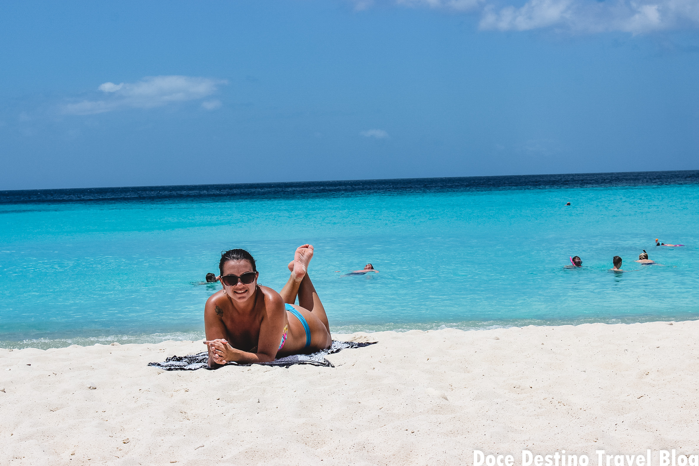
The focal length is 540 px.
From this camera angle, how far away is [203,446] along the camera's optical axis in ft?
10.1

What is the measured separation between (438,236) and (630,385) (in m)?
14.7

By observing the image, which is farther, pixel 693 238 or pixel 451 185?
pixel 451 185

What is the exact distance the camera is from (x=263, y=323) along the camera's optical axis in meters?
4.51

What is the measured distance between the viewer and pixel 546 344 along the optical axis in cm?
517

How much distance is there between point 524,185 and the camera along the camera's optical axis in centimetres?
6889

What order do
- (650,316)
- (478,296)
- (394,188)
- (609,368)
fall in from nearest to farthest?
1. (609,368)
2. (650,316)
3. (478,296)
4. (394,188)

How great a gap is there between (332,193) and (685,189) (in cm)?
3509

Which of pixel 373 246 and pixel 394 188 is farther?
pixel 394 188

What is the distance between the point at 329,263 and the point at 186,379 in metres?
9.16

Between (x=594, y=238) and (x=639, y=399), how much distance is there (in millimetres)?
14223

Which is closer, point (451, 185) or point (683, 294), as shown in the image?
point (683, 294)

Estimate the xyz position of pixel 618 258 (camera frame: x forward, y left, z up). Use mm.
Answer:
(11070, -5466, -510)

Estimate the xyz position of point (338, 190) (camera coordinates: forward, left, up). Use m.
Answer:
(73.71, 1.44, 5.78)

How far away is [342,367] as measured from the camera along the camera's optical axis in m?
4.62

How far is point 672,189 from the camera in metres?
46.6

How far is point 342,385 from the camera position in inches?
160

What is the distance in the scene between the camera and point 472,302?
888 cm

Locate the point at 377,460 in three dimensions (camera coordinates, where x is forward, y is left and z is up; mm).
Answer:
(2906, -152, -1219)

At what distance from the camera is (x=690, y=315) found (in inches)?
295

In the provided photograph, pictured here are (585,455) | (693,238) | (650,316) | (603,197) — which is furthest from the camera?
(603,197)

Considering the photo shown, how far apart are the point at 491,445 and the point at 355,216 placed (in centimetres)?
2573

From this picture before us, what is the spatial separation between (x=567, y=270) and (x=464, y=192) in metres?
46.2
